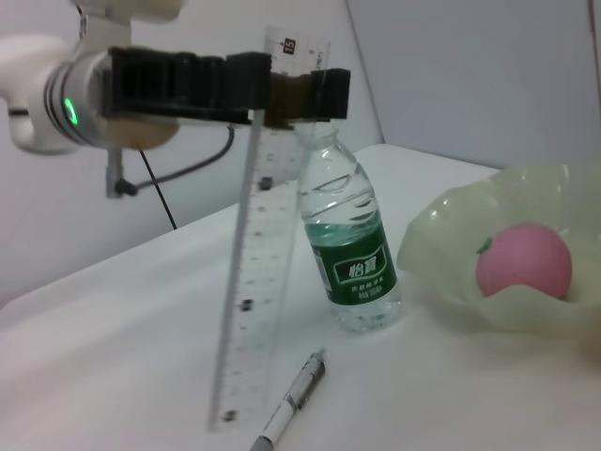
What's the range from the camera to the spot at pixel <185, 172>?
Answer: 82.8cm
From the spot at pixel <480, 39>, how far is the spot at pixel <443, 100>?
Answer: 11.0cm
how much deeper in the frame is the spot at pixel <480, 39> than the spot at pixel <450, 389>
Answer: 24.2cm
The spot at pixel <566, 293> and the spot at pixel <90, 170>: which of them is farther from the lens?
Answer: the spot at pixel <90, 170>
